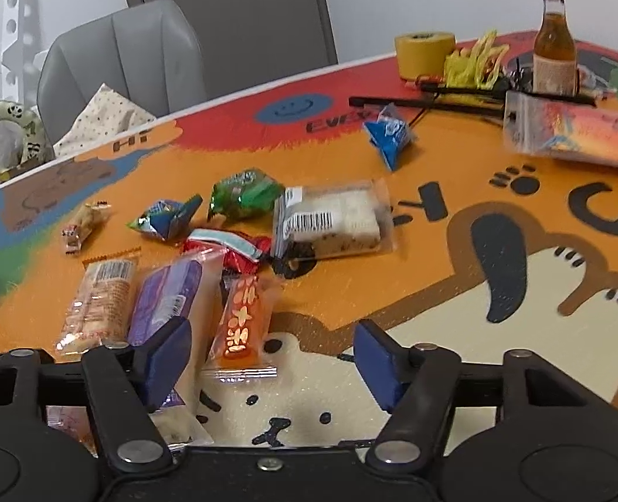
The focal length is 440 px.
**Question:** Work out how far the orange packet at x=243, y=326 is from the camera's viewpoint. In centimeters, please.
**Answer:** 21.6 centimeters

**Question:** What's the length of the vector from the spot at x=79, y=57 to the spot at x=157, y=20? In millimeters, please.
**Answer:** 236 millimeters

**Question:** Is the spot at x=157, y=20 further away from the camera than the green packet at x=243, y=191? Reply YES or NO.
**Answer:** YES

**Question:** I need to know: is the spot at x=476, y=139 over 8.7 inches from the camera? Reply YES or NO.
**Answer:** YES

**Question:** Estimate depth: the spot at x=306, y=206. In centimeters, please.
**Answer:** 27.7 centimeters

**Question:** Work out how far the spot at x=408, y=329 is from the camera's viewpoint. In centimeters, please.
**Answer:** 22.5 centimeters

